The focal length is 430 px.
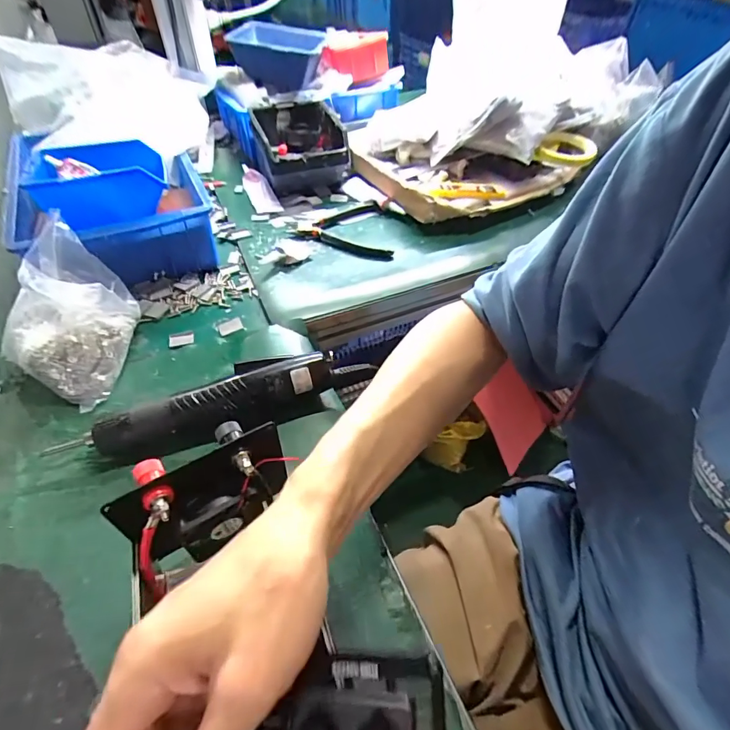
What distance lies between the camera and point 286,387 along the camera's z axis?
371 mm

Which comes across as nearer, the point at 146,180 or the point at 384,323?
the point at 146,180

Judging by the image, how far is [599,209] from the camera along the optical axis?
10.14 inches

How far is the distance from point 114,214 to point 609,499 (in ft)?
1.733

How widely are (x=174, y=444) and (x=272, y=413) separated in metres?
0.084

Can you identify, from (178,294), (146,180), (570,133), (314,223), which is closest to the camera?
(146,180)

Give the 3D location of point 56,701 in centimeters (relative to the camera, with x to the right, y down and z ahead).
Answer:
(-18.0, 19.6, 25.4)

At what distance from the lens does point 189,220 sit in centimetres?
46.1

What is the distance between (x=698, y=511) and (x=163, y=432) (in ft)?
1.243

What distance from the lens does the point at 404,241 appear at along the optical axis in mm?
562

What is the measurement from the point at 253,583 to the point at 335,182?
59.6 centimetres

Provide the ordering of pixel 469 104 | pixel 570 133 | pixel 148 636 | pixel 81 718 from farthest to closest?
pixel 469 104 > pixel 570 133 > pixel 81 718 > pixel 148 636

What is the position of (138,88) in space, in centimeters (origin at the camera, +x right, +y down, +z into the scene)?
(-33.3, -40.7, 62.3)

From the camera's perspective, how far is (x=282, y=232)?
0.570 metres

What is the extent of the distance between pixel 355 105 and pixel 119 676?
77.6 cm

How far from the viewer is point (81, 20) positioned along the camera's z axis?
1034 millimetres

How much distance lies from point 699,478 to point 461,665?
0.232 m

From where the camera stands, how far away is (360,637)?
284mm

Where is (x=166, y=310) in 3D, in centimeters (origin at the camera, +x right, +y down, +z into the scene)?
(-21.9, -6.1, 47.3)

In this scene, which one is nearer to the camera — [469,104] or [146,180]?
[146,180]

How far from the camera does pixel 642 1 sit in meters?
1.412

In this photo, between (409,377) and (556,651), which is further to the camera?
(556,651)

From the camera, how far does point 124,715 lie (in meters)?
0.160
